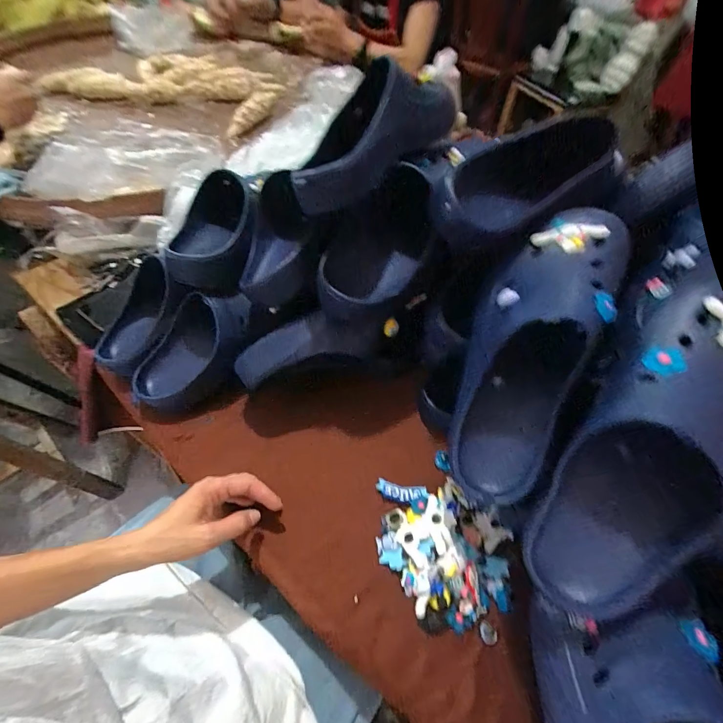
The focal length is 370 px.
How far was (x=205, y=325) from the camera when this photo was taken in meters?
0.502

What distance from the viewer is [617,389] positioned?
11.51 inches

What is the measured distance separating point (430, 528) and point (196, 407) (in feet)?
1.123

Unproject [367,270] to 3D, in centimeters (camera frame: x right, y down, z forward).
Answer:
(0.8, -12.2, 49.6)

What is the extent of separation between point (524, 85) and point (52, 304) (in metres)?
2.734

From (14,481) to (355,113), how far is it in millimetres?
1300

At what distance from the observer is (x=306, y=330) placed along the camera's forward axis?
44.2cm

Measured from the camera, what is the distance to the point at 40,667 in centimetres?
25.9

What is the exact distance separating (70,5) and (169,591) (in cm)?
207.5

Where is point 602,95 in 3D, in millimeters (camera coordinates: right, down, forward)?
(1312, -1453, 2011)

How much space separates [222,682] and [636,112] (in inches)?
113.12

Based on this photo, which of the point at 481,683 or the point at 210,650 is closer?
the point at 481,683

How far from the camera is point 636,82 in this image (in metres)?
1.942

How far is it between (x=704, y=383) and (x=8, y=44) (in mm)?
2683

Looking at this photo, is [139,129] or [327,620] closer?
[327,620]

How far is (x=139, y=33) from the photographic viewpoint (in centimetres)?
135.1

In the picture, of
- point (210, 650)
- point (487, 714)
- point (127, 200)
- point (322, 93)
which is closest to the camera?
point (487, 714)

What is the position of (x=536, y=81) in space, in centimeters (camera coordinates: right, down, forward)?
(103.4, -165.6, 218.3)

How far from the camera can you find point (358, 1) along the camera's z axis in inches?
45.10

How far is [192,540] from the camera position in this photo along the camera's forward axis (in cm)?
34.1

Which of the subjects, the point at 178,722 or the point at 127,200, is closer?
the point at 178,722

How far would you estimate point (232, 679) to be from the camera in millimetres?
375

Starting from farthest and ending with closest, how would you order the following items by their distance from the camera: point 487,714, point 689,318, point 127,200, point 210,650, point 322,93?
point 322,93 → point 127,200 → point 210,650 → point 487,714 → point 689,318
